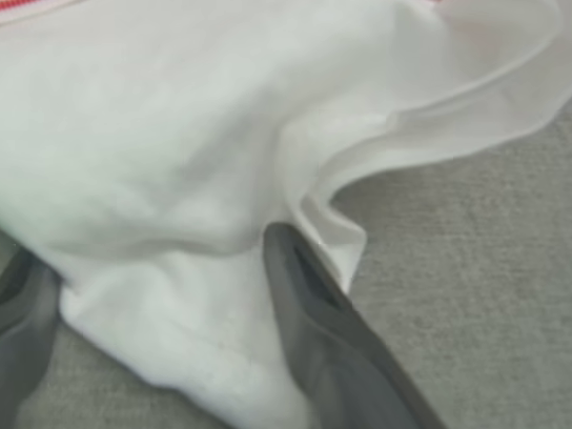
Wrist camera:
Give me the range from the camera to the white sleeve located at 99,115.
Roughly 3.3 in
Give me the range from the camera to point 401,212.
Roughly 4.9 in
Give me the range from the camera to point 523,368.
Roughly 4.7 in
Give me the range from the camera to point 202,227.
Roughly 3.7 in
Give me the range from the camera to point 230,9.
Roughly 3.9 in
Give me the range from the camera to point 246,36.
Roughly 3.7 in
